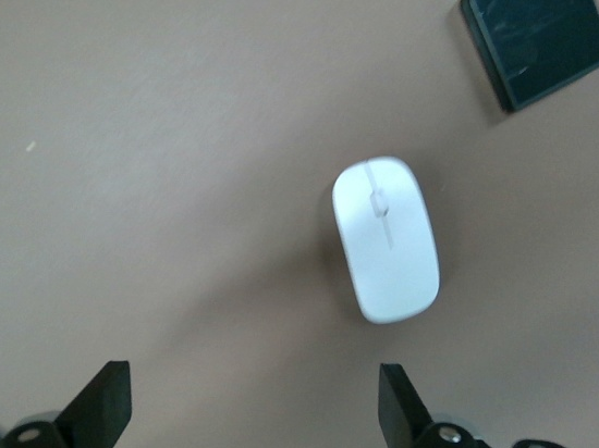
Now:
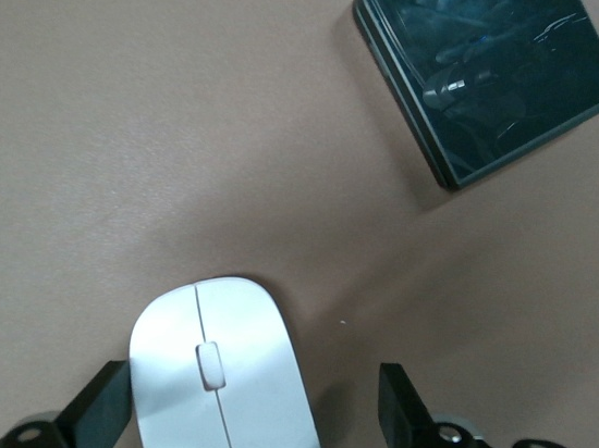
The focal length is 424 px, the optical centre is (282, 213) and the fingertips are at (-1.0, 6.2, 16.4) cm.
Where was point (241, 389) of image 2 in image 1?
[394, 215]
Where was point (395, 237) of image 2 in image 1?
[474, 139]
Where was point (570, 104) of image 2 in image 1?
[584, 58]
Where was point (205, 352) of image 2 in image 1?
[376, 195]
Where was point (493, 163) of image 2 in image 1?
[536, 96]
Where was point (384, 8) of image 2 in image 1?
[483, 7]
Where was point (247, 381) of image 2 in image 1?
[397, 211]
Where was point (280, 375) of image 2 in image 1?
[414, 210]
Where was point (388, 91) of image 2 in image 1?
[476, 54]
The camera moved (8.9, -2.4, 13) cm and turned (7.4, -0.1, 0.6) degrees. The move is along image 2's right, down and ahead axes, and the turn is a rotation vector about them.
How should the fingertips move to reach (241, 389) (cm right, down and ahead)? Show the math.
Same point in image 1: (394, 215)
Lens distortion: small
Corrected for the turn = (394, 215) rotated by (-7.4, 0.1, -0.6) degrees = (396, 269)
Disparity in x = 396 - 241 = 155 px
Pixels from centre = 396 - 282 = 114 px
Depth = (focal length * move right - pixels from centre * move ahead) / disparity = (424 * 8.9 - 114 * 13) / 155 = (3773.6 - 1482) / 155 = 2291.6 / 155 = 14.8 cm
Right of the camera = (x - centre x) * depth / focal length = (241 - 282) * 14.8 / 424 = -1.4 cm
Down from the camera = (y - centre y) * depth / focal length = (389 - 213) * 14.8 / 424 = 6.1 cm
From the fingertips = (right, down, depth) - fingertips = (-1.4, 6.1, 14.8) - (-1.0, 6.2, 16.4) = (-0.4, -0.1, -1.6) cm
Is that point where the fingertips would close? yes
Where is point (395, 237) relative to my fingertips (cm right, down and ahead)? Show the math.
Same point in image 1: (474, 139)
Lens distortion: small
Corrected for the turn = (474, 139) rotated by (-7.4, 0.1, -0.6) degrees = (472, 192)
Disparity in x = 472 - 395 = 77 px
Pixels from centre = 472 - 282 = 190 px
Depth = (focal length * move right - pixels from centre * move ahead) / disparity = (424 * 8.9 - 190 * 13) / 77 = (3773.6 - 2470) / 77 = 1303.6 / 77 = 16.9 cm
Right of the camera = (x - centre x) * depth / focal length = (395 - 282) * 16.9 / 424 = 4.5 cm
Down from the camera = (y - centre y) * depth / focal length = (237 - 213) * 16.9 / 424 = 1.0 cm
From the fingertips = (right, down, depth) - fingertips = (4.5, 1.0, 16.9) - (-1.0, 6.2, 16.4) = (5.5, -5.2, 0.5) cm
Is that point where the fingertips would close? no
